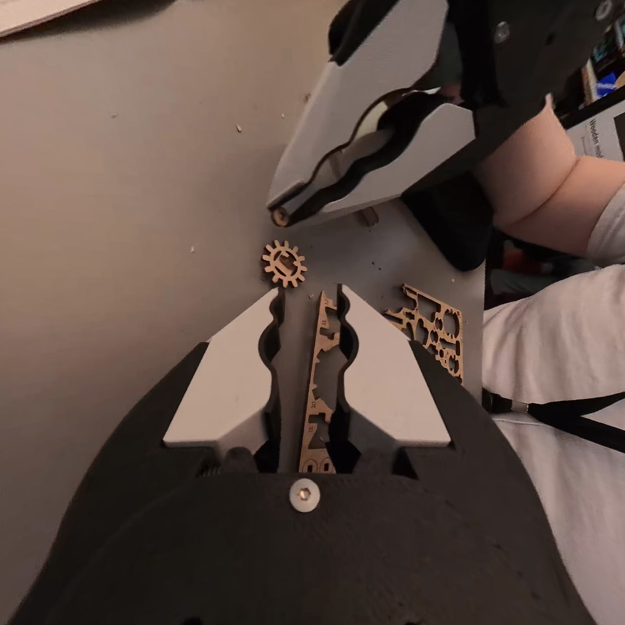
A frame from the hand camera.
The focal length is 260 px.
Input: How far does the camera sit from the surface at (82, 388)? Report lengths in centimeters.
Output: The range from the camera to the surface at (82, 388) is 10 centimetres.
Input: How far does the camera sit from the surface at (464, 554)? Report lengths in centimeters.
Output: The range from the camera to the surface at (464, 554) is 4 centimetres.
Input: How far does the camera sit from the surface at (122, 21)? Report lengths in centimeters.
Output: The range from the camera to the surface at (122, 21) is 13 centimetres.
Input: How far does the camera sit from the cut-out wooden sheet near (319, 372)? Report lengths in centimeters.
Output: The range from the camera to the cut-out wooden sheet near (319, 372) is 16 centimetres.
